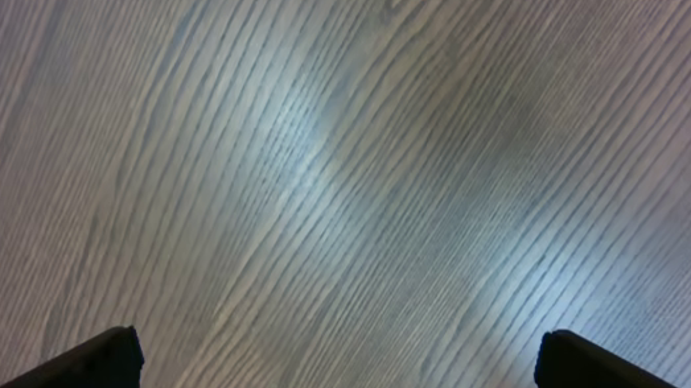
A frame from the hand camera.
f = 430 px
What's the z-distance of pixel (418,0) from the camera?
I'd say 0.291 meters.
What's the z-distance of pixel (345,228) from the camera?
I'd say 0.326 meters.
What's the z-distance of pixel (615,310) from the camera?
I'd say 0.329 meters.
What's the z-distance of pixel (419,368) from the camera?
I'd say 0.348 meters.
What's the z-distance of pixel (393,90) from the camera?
I'd say 0.304 meters.
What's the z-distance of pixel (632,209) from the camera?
I'd say 0.313 meters.
